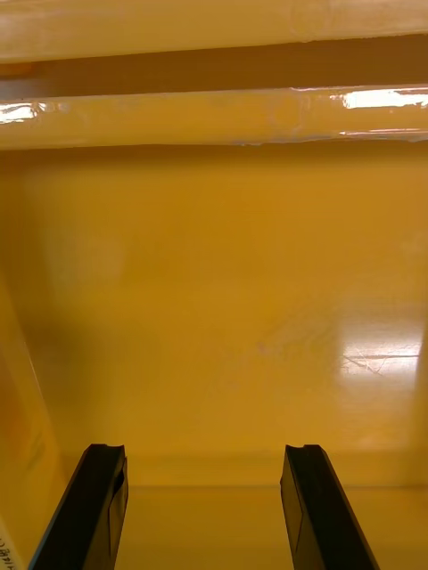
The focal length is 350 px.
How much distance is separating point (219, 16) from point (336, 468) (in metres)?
0.303

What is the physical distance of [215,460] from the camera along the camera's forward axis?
27.6cm

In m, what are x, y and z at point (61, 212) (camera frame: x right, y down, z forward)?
(-0.079, -0.040, 0.192)

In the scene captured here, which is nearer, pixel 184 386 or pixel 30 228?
pixel 30 228

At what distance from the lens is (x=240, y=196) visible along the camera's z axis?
188mm

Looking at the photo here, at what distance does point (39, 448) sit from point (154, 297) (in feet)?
0.480

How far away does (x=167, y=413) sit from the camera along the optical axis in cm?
25.5

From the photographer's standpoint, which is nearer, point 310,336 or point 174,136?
point 174,136

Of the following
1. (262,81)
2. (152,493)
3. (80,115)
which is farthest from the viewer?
(152,493)

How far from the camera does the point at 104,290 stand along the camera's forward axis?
0.213 meters

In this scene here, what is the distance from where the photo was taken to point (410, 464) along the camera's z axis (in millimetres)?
274

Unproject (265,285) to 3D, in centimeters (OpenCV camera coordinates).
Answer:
(3.5, 0.0, 21.0)

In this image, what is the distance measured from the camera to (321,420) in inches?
10.09

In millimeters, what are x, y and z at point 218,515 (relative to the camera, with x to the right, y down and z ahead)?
(10, 181, 274)

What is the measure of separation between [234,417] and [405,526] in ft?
0.527

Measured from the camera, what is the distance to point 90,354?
0.234m

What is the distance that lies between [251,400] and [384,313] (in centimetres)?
10.6

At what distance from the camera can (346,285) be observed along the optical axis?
8.23 inches

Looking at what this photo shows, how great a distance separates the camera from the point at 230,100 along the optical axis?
11.2cm

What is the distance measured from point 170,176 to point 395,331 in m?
0.168

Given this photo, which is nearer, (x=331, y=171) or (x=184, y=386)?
(x=331, y=171)

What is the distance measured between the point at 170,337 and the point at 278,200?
0.107 metres

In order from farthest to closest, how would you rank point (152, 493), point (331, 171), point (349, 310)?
point (152, 493)
point (349, 310)
point (331, 171)
